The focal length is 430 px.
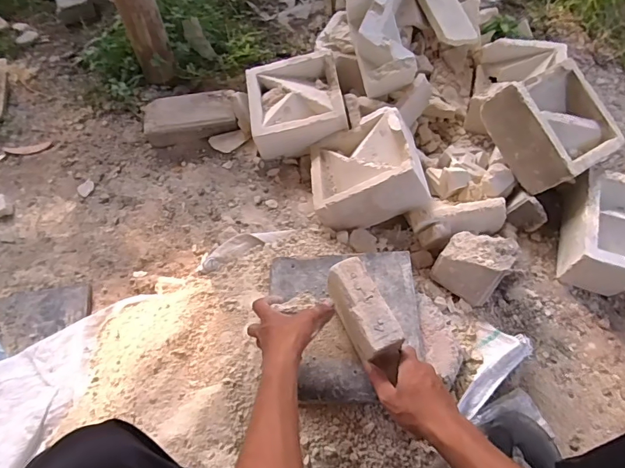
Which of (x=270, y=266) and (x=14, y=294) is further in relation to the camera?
(x=14, y=294)

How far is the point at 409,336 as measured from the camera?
0.659 metres

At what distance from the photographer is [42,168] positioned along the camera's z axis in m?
1.014

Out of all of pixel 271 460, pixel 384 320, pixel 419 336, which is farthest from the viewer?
pixel 419 336

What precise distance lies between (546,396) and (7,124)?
1349 millimetres

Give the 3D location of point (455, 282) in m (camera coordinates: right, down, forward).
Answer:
(0.250, 0.086, 0.740)

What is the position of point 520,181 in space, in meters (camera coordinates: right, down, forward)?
(0.401, -0.101, 0.813)

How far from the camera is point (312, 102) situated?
0.901 meters

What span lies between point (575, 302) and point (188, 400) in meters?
0.678

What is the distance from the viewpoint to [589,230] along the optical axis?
71.5 cm

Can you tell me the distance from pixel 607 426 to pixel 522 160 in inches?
18.15

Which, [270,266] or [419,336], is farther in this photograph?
[270,266]

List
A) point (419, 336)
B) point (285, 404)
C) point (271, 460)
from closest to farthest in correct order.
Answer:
point (271, 460) < point (285, 404) < point (419, 336)

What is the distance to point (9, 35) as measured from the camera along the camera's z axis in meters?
1.287

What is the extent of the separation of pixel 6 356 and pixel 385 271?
66.9 cm

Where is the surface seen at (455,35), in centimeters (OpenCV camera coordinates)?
(33.1, -46.0, 98.3)

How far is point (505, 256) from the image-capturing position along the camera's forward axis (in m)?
0.702

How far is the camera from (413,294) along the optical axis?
69.7 centimetres

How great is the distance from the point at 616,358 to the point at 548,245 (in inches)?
8.85

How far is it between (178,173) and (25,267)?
356 millimetres

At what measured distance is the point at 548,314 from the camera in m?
0.745

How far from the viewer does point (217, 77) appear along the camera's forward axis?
1.108 m
